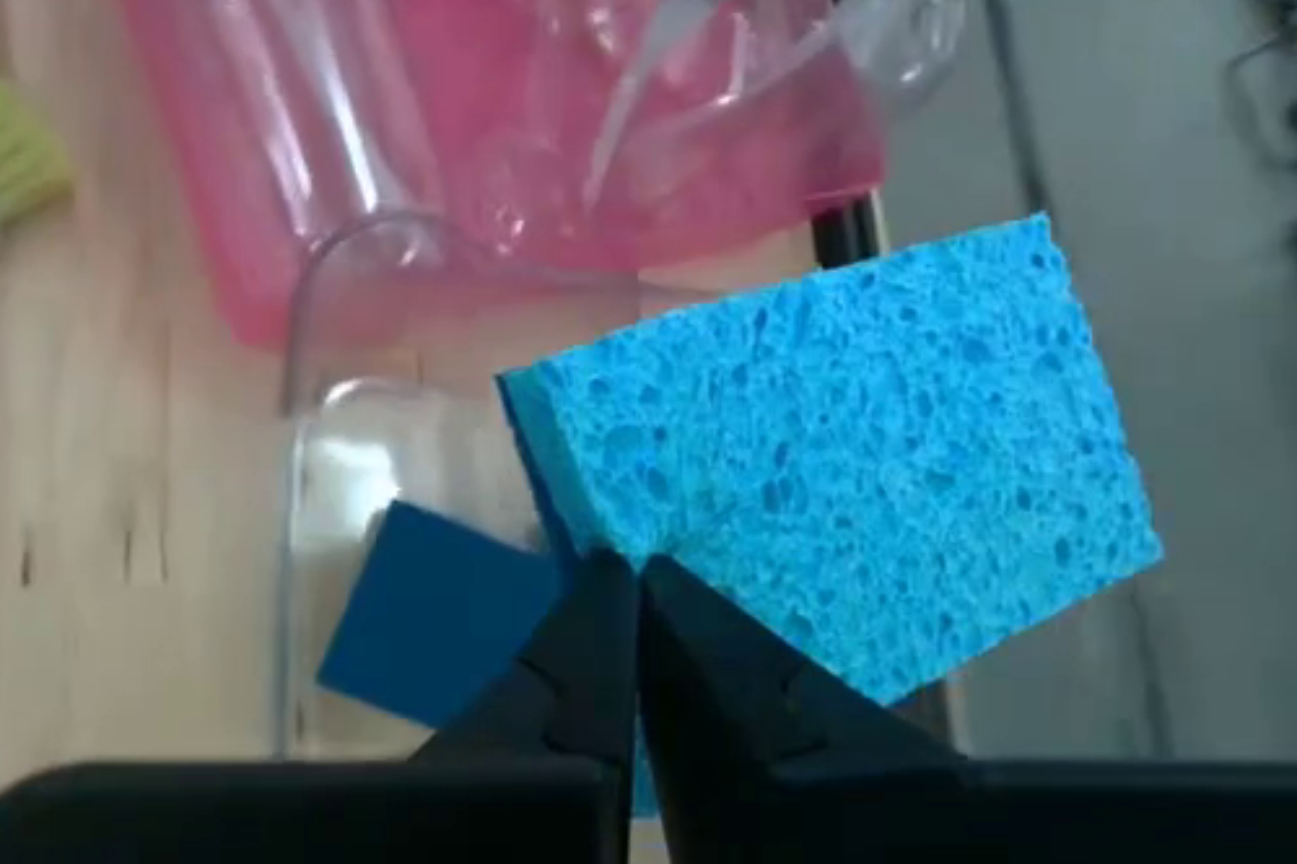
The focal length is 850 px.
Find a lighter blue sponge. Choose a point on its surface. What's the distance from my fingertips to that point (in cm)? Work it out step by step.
Where the fingertips would meet: pixel (633, 584), depth: about 10.9 cm
Lighter blue sponge: pixel (839, 437), depth: about 12.6 cm
Ahead = object depth - fingertip depth = 12.6 - 10.9 = 1.7 cm
Right of the fingertips: about 3.2 cm
Down from the fingertips: about -1.9 cm
Straight-line distance = sqrt(ahead^2 + right^2 + down^2) = sqrt(1.7^2 + 3.2^2 + (-1.9)^2) = 4.1 cm
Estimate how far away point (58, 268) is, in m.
0.270
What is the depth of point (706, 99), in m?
0.263
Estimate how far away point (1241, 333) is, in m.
2.053
